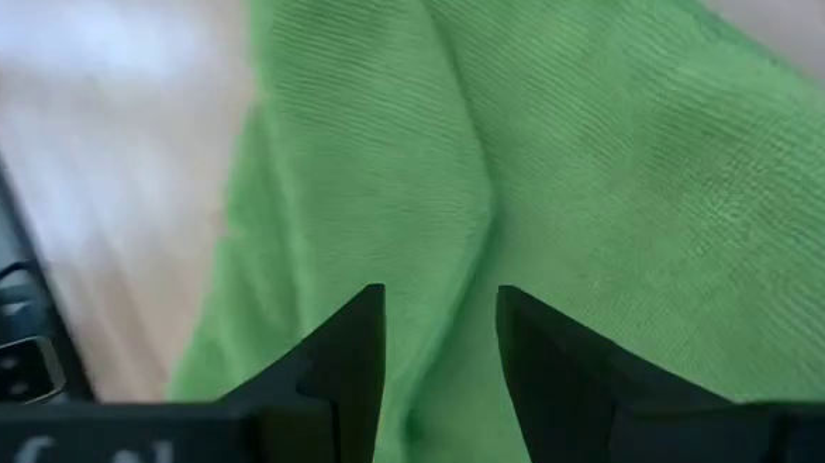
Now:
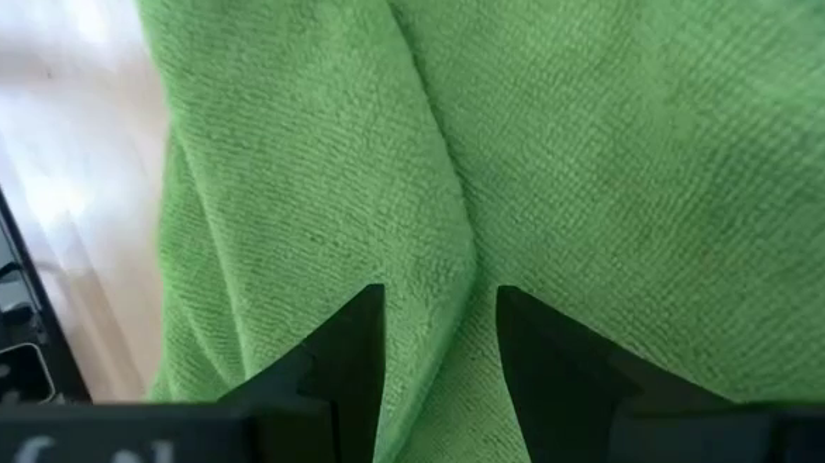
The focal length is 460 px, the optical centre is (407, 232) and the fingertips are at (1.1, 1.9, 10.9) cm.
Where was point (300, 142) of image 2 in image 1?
[363, 118]
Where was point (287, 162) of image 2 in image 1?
[351, 133]
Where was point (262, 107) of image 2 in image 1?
[336, 91]
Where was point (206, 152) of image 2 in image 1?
[287, 126]
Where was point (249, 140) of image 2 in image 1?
[323, 116]
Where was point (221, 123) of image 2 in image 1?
[303, 103]
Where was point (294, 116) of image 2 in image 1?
[361, 98]
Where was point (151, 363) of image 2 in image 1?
[174, 348]
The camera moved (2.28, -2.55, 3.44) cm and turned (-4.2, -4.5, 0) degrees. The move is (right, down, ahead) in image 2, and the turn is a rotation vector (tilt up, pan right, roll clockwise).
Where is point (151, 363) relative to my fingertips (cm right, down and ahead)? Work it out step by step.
Same point in image 1: (174, 348)
Lens distortion: small
Corrected for the turn = (174, 348) rotated by (4.2, 4.5, 0) degrees = (221, 309)
Disparity in x = 221 - 151 = 70 px
Pixels from centre = 221 - 407 = -186 px
Depth = (focal length * move right - pixels from centre * move ahead) / disparity = (460 * 2.28 - (-186) * 3.44) / 70 = (1048.8 - (-639.84)) / 70 = 1688.64 / 70 = 24.1 cm
Right of the camera ~ -13.6 cm
Down from the camera ~ 7.0 cm
From the fingertips = (right, down, depth) - fingertips = (-13.6, 7.0, 24.1) - (1.1, 1.9, 10.9) = (-14.7, 5.1, 13.2) cm
Between the fingers? no
